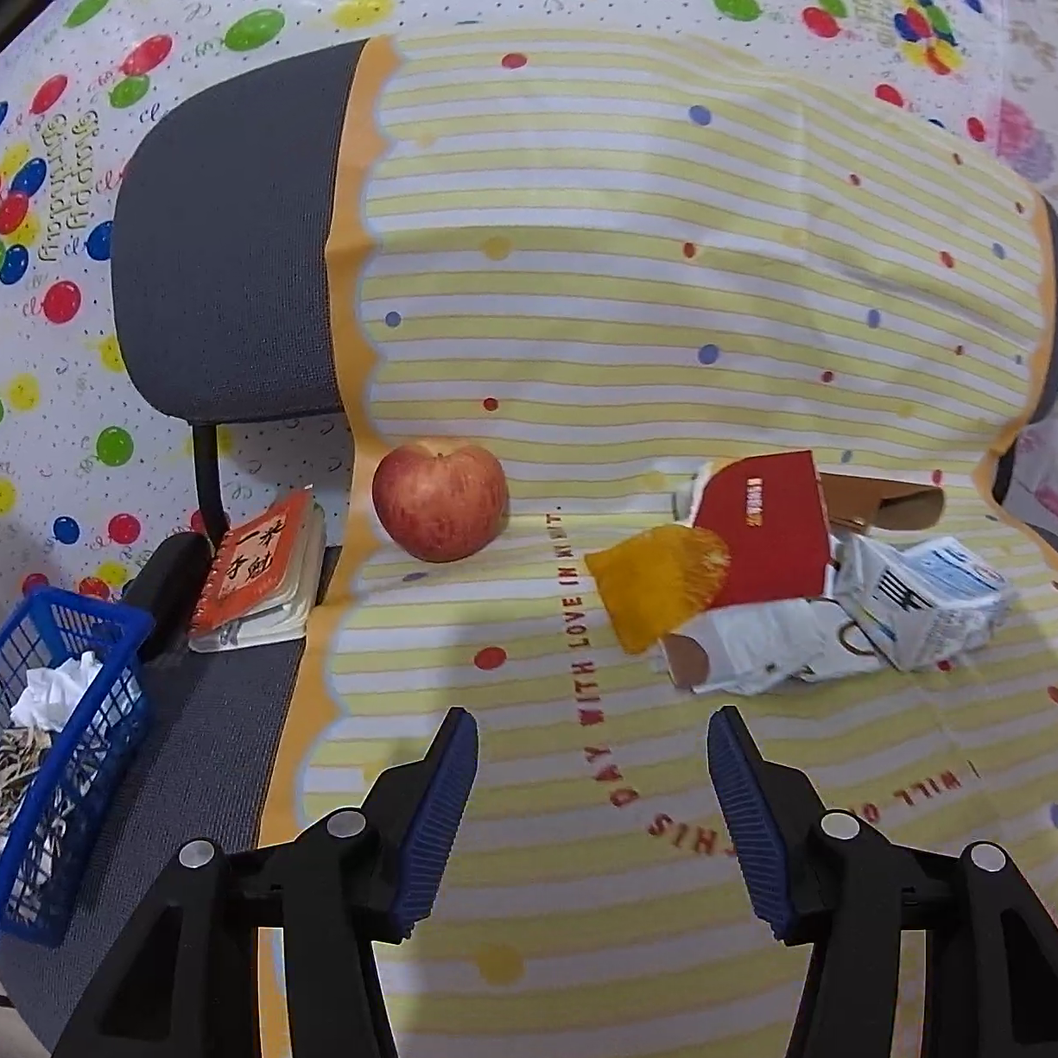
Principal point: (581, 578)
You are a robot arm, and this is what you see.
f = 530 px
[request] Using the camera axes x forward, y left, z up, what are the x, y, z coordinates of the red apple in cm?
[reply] 27.0, 7.9, 4.8
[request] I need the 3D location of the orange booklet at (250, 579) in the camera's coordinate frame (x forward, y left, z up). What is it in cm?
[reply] 25.0, 18.5, 0.5
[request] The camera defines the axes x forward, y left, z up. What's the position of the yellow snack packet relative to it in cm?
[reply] 26.5, -3.5, 0.5
